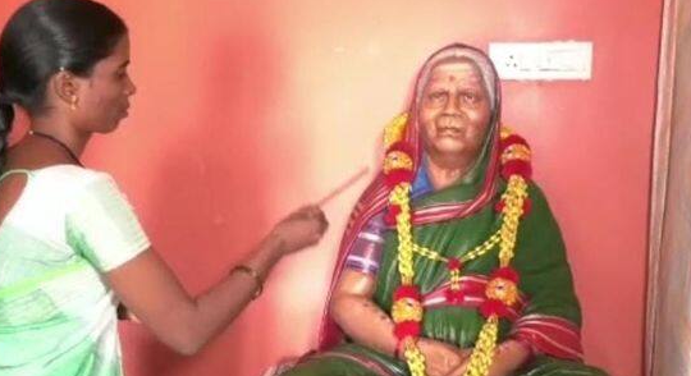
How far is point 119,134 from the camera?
2.28m

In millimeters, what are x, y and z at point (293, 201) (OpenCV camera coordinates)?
(-133, 35, 2258)

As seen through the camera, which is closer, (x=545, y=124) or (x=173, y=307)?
(x=173, y=307)

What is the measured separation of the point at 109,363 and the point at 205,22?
3.62 ft

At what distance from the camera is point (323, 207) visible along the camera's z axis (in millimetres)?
2255

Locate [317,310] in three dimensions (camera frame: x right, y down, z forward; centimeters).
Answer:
(-7, 32, 228)

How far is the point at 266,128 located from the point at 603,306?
0.95 meters

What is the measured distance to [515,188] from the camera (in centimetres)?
190

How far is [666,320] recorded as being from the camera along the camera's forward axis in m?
2.05

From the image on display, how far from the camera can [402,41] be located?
2.18 metres

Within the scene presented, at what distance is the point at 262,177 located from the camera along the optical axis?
2257 mm

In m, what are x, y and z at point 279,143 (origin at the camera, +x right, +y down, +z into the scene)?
(-0.17, -0.11, 2.24)

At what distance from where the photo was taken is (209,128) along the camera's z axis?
2259mm

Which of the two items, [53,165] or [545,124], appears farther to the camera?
[545,124]

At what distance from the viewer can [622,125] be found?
2158mm

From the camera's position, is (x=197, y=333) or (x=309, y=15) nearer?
(x=197, y=333)

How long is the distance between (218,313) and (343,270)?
0.59 m

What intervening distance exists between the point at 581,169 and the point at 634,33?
0.34m

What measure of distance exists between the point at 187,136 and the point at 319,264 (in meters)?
0.47

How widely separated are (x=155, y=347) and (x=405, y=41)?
3.39 feet

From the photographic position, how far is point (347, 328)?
187 centimetres
